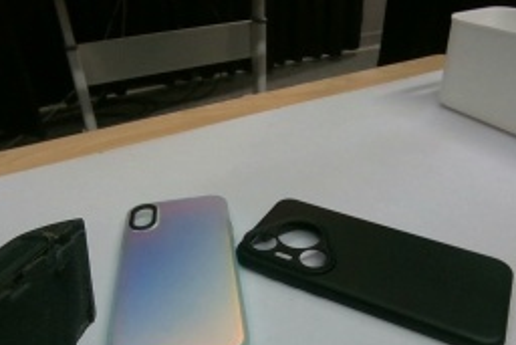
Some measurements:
What is the longest dimension of the black phone case?

The true length of the black phone case, not its pixel size, is 16.0 centimeters.

